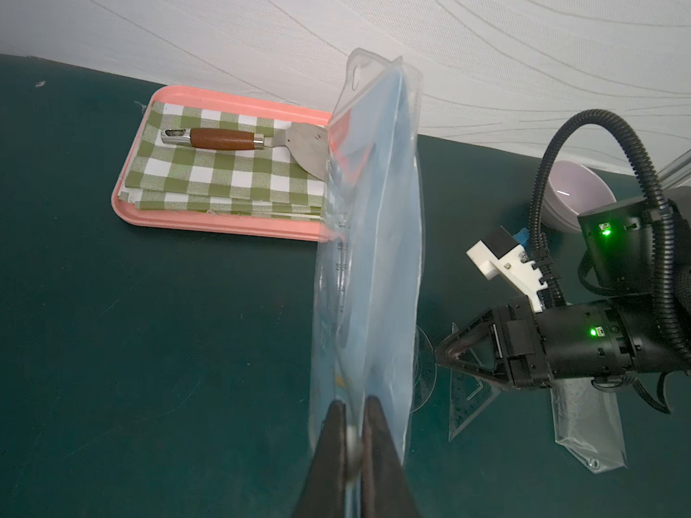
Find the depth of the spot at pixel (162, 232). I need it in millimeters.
344 mm.
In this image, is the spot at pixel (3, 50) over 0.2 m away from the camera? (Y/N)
Y.
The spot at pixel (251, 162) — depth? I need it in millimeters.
405 mm.
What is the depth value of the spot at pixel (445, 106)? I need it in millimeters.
496 mm.
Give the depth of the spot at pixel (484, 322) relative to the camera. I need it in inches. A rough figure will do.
10 in.
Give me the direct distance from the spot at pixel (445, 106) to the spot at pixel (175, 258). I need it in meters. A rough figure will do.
0.45 m.
